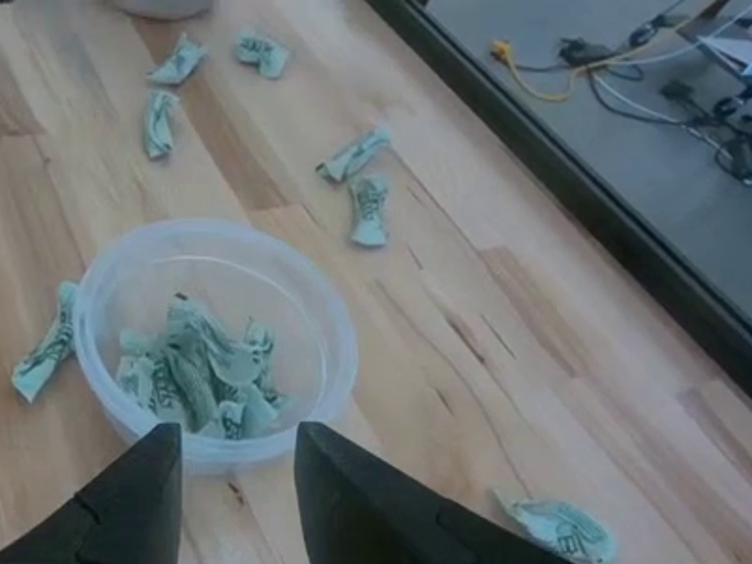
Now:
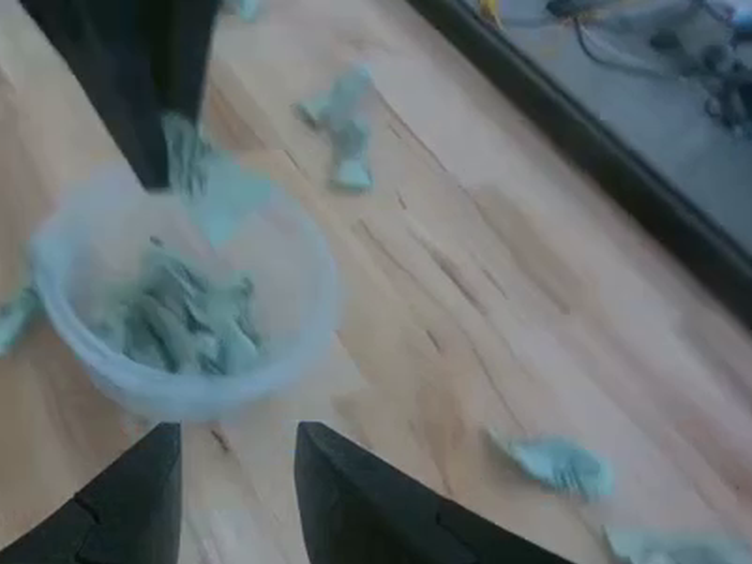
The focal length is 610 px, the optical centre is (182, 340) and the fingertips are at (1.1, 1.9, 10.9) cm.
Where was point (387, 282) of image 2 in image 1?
[401, 341]
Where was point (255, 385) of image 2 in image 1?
[273, 444]
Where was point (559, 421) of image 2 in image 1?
[564, 485]
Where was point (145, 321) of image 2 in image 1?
[169, 376]
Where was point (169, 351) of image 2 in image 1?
[192, 408]
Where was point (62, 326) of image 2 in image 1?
[90, 374]
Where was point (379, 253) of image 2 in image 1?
[394, 313]
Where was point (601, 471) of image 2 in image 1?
[604, 537]
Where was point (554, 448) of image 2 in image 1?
[558, 513]
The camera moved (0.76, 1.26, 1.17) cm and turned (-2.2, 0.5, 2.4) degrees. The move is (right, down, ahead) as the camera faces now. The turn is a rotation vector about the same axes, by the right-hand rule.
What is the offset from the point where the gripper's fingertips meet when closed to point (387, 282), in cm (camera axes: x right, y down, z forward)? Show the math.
Same point in image 1: (401, 341)
Lens distortion: small
With the camera's turn undone = (401, 341) rotated by (2.2, -0.5, -2.4) degrees = (395, 309)
Parallax in y = 309 - 282 = 27 px
Pixels from centre = 309 - 340 = -31 px
Depth = (focal length * move down - pixels from centre * move ahead) / parallax = (610 * 1.26 - (-31) * 1.17) / 27 = (768.6 - (-36.27)) / 27 = 804.87 / 27 = 29.8 cm
Right of the camera = (x - centre x) * depth / focal length = (387 - 182) * 29.8 / 610 = 10.0 cm
Down from the camera = (y - centre y) * depth / focal length = (282 - 340) * 29.8 / 610 = -2.8 cm
From the fingertips = (right, down, depth) - fingertips = (10.0, -2.8, 29.8) - (1.1, 1.9, 10.9) = (8.9, -4.7, 18.9) cm
Would the fingertips close on that exact spot? no
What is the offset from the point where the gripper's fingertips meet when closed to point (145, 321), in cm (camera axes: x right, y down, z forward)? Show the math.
Same point in image 1: (169, 376)
Lens distortion: small
With the camera's turn undone = (169, 376) rotated by (2.2, -0.5, -2.4) degrees = (165, 353)
Parallax in y = 353 - 321 = 32 px
Pixels from centre = 353 - 340 = 13 px
Depth = (focal length * move down - pixels from centre * move ahead) / parallax = (610 * 1.26 - 13 * 1.17) / 32 = (768.6 - 15.21) / 32 = 753.39 / 32 = 23.5 cm
Right of the camera = (x - centre x) * depth / focal length = (145 - 182) * 23.5 / 610 = -1.4 cm
Down from the camera = (y - centre y) * depth / focal length = (321 - 340) * 23.5 / 610 = -0.7 cm
From the fingertips = (right, down, depth) - fingertips = (-1.4, -0.7, 23.5) - (1.1, 1.9, 10.9) = (-2.5, -2.6, 12.6) cm
Would the fingertips close on that exact spot? no
